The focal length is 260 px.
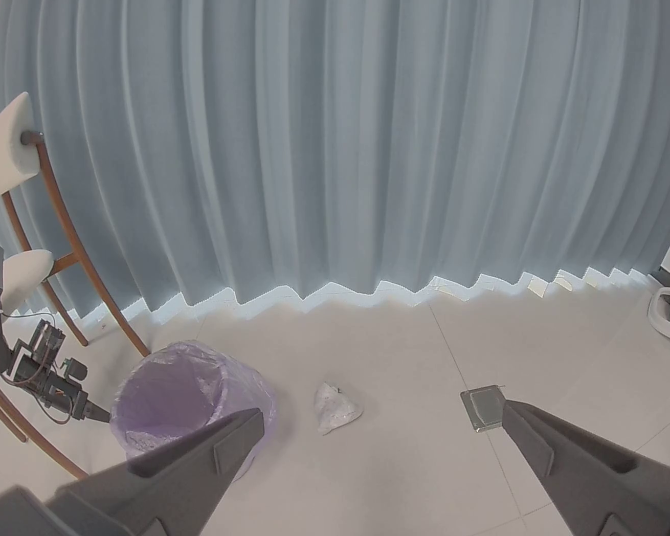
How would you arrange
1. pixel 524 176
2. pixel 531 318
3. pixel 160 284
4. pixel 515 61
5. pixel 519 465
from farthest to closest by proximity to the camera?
pixel 160 284 > pixel 531 318 > pixel 524 176 > pixel 515 61 > pixel 519 465

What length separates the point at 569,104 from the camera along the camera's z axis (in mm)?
523

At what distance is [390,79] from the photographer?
1.953 feet

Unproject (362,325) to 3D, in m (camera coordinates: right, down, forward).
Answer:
(0.085, 0.183, 0.836)

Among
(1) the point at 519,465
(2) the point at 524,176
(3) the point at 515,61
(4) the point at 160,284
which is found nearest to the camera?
(1) the point at 519,465

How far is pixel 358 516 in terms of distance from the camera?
0.383 m

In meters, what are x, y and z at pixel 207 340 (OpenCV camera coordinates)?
(-0.423, 0.227, 0.825)

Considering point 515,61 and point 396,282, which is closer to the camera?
point 515,61

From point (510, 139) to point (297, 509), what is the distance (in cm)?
105.7

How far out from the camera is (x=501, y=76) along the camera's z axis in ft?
1.785

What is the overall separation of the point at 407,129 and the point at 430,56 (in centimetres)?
20.4

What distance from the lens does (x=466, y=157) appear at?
2.304 feet

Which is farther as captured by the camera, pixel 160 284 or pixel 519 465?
pixel 160 284

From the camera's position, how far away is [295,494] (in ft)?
1.419

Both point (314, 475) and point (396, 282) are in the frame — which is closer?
point (314, 475)

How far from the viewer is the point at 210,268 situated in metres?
0.918

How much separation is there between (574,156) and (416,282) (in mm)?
722

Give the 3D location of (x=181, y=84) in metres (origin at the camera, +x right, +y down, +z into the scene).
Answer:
(-0.450, -0.512, 0.628)

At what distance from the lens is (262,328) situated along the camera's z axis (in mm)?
857

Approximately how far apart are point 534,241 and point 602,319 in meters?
0.457

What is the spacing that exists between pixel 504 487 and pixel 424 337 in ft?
1.543

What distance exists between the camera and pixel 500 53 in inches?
20.14

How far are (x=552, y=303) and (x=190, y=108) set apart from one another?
141.3 centimetres
